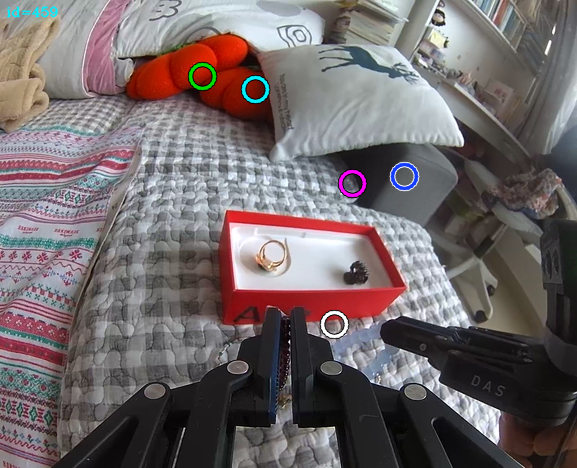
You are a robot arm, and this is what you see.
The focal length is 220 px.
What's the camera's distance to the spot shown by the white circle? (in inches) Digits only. 10.6
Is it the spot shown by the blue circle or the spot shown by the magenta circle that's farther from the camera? spot shown by the magenta circle
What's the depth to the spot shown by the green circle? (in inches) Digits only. 21.9
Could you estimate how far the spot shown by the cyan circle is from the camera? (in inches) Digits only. 21.7
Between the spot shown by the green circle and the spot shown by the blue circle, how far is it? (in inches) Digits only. 21.5
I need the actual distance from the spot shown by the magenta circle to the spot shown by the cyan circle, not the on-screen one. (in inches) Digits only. 12.5
